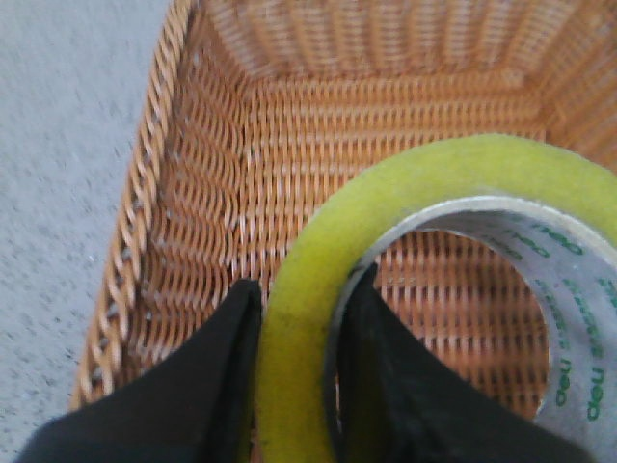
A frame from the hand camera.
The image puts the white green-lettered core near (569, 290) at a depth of 13.9 centimetres.
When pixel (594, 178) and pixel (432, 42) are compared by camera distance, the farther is pixel (432, 42).
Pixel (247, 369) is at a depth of 9.7 centimetres.
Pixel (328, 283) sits 11.0 centimetres from the camera.
